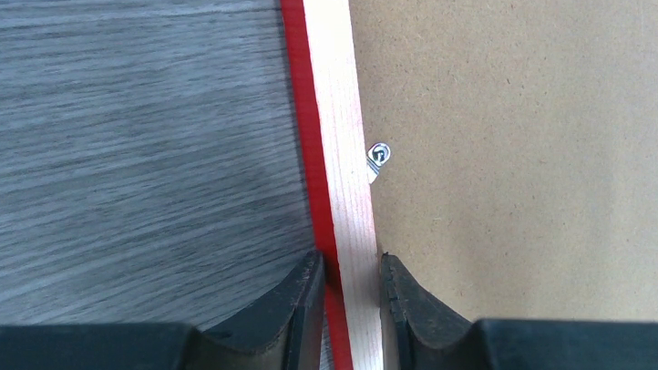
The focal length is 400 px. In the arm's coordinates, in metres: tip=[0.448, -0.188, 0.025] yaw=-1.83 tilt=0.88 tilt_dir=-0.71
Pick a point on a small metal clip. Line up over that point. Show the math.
Small metal clip: at (379, 153)
Spot straight below the gripper: (349, 262)
Error right in the picture ≈ 0.012 m
Error up in the picture ≈ 0.041 m
Picture right, in the arm's axes = (cos(yaw), sin(yaw)) = (cos(-1.83), sin(-1.83)) = (-0.256, -0.967)
Picture up, in the arm's axes = (-sin(yaw), cos(yaw)) = (0.967, -0.256)
Move = error right × picture right + error up × picture up = 0.012 × (-0.256, -0.967) + 0.041 × (0.967, -0.256) = (0.037, -0.022) m
Target = tip + move = (0.448, -0.188) + (0.037, -0.022) = (0.485, -0.210) m
Distance to move = √(0.037² + (-0.022)²) = 0.043 m
Lined up before the move (within 0.02 m)? 0.043 ≥ 0.02, so no
